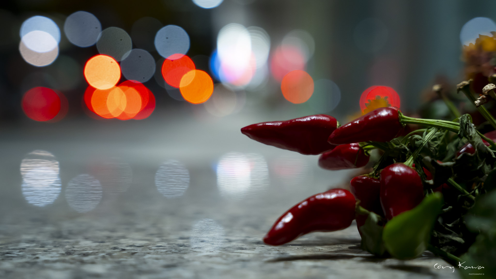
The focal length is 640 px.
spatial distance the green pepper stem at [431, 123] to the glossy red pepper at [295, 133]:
5.8 centimetres
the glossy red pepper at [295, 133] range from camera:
28.4 centimetres
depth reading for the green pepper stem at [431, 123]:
26.7 centimetres
